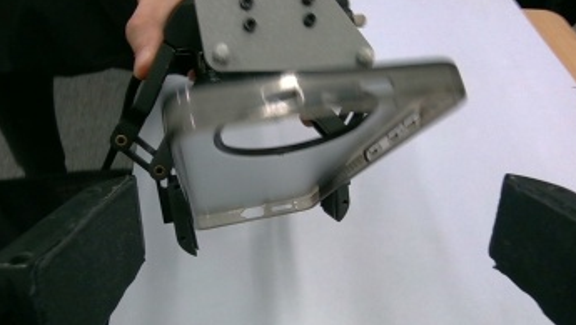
From where the camera sits, does point <568, 75> lie nearer than point <520, 300>?
no

Which is farther from the spot the photo was taken from, point <217, 2> or point <299, 239>? Tell me briefly.
As for point <217, 2> and point <299, 239>, the farther away is point <299, 239>.

Farther one, point <329, 312> or point <386, 177>? Tell me briefly.
Measured from the camera, the farther of point <329, 312> and point <386, 177> is point <386, 177>.

How far away does point <319, 12> sit from the point where this was shot? Tell me briefly.
The estimated depth of point <319, 12> from the camera is 127 mm.

How much is the distance from point <520, 300> to point <329, 312>? Tell me briefly.
A string stretched from point <520, 300> to point <329, 312> would measure 150 mm.

